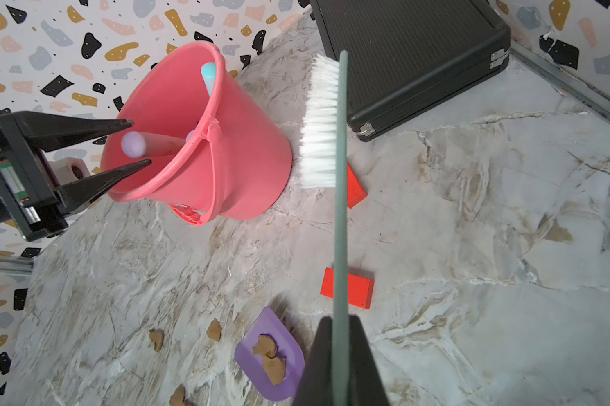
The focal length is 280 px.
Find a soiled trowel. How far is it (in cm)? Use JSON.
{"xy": [250, 364], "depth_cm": 33.4}
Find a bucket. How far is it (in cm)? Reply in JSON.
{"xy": [241, 152], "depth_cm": 33.9}
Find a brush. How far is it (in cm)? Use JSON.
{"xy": [320, 122], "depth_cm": 12.3}
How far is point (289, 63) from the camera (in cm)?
56.1
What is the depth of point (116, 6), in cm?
50.2
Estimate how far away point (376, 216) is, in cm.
35.2
